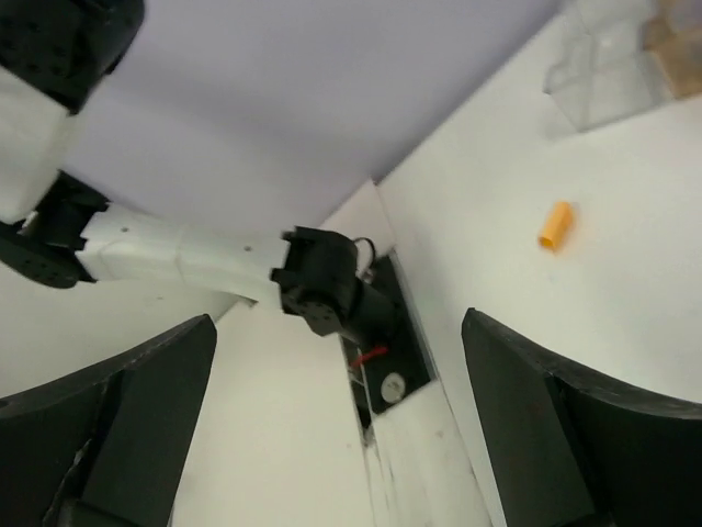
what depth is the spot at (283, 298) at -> I'd say 407 mm.
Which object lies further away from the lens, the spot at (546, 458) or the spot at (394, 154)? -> The spot at (394, 154), I'd say.
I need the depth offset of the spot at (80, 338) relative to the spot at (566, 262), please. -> Looks like 499 mm.
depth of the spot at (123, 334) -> About 874 mm from the camera.
